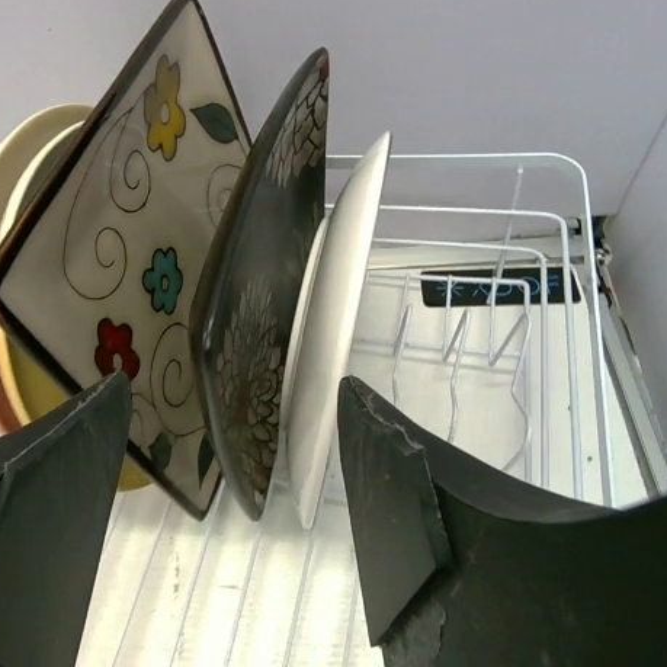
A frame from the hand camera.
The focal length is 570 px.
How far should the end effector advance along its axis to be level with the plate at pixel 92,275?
3.5 in.
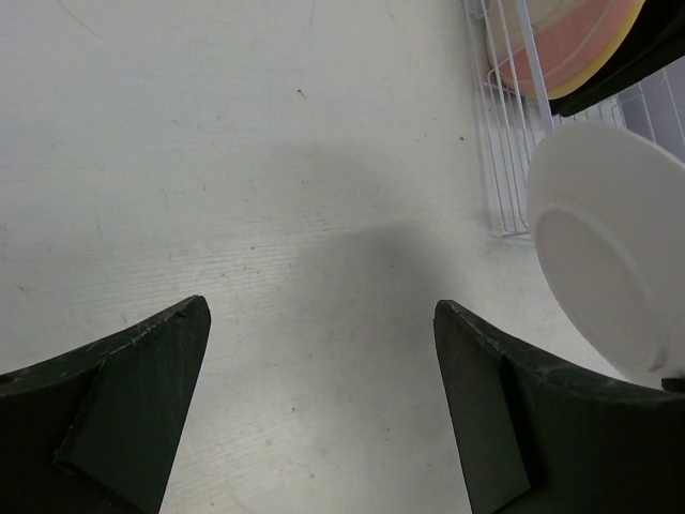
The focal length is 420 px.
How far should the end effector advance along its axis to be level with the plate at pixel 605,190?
3.2 in.
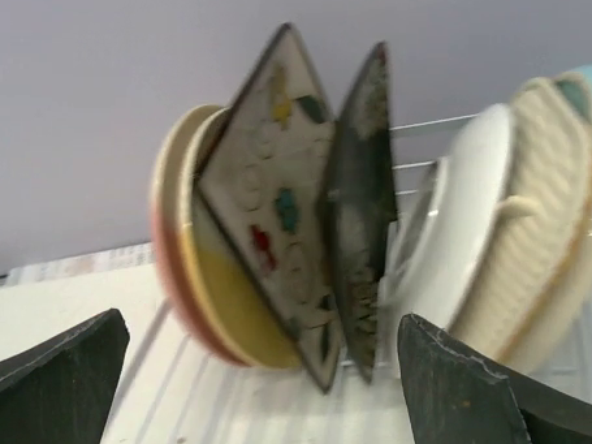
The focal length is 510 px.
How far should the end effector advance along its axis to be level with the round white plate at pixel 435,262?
4.2 in.
